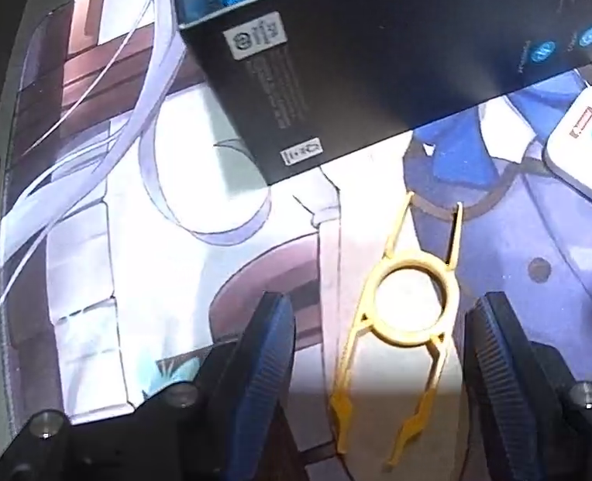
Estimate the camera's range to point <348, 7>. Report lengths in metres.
About 0.100 m
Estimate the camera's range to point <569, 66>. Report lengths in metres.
About 0.145 m
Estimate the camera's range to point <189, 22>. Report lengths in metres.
About 0.094 m
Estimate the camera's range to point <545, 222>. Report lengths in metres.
About 0.132 m
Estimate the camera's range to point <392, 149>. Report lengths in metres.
About 0.153 m
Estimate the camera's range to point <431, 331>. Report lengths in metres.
About 0.129 m
